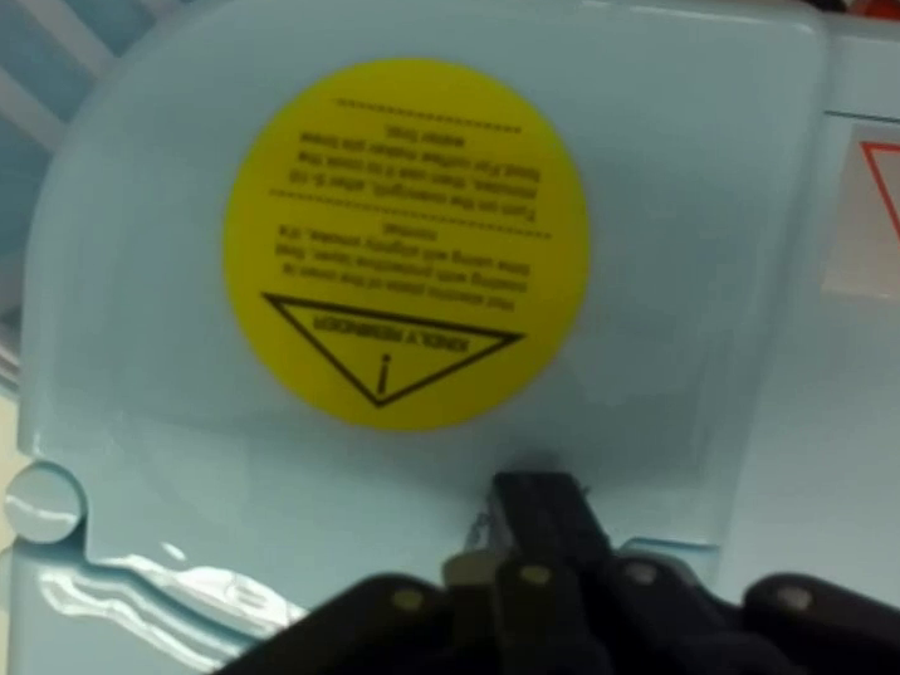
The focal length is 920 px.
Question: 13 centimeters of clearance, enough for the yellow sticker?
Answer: Yep

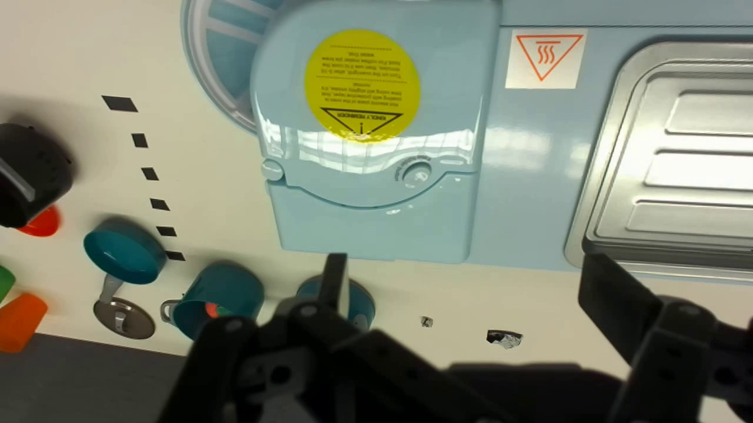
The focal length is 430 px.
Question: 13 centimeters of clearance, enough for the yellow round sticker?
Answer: Yep

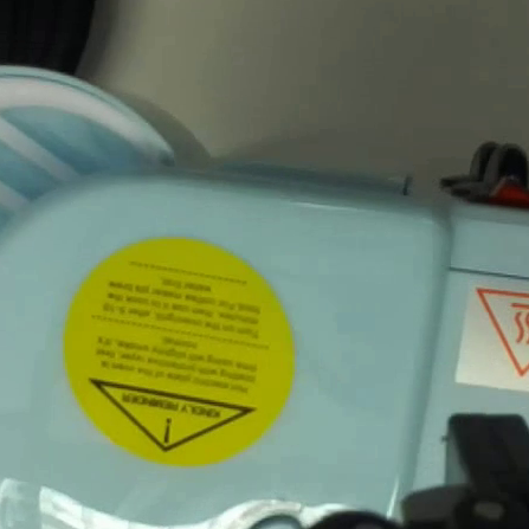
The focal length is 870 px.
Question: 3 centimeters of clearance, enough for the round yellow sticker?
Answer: Nope

